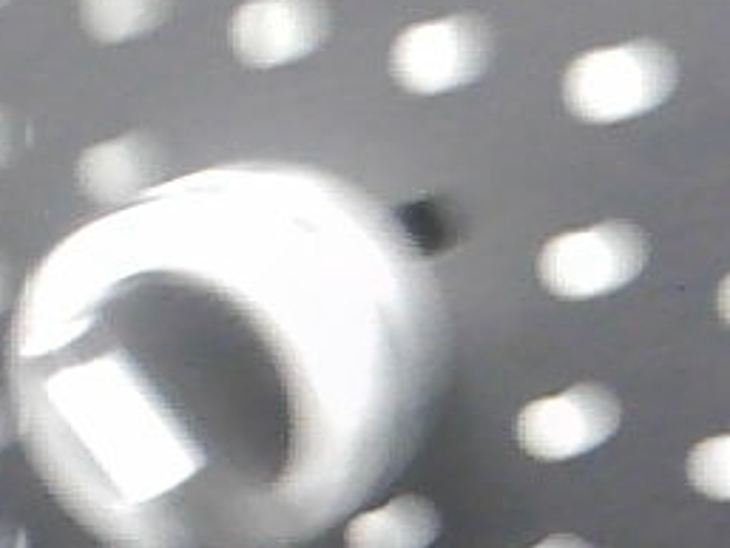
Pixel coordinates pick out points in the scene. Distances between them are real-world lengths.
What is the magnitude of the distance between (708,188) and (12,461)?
8.9 cm

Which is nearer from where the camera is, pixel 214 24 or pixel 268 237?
pixel 268 237

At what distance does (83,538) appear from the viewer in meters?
0.17

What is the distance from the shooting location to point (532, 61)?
0.14 m

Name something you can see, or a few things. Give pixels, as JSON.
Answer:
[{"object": "toggle switch", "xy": [228, 396]}]

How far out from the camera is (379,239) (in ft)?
0.44

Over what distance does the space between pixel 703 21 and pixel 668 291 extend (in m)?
0.03

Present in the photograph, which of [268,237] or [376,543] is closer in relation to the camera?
[268,237]

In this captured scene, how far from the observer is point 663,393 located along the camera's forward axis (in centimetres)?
14.5

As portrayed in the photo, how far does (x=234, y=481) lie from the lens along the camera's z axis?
13.4 centimetres

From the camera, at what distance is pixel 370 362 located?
0.12 metres

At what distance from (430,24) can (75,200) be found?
4.2 cm

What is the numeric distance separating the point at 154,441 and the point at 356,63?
0.04m

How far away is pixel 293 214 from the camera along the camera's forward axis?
128mm

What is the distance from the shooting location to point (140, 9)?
5.90 inches

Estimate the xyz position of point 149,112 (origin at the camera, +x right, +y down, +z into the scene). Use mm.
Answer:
(-23, -17, 151)

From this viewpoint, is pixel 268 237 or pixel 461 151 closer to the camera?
pixel 268 237

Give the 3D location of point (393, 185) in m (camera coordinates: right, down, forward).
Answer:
(0.003, -0.009, 0.141)
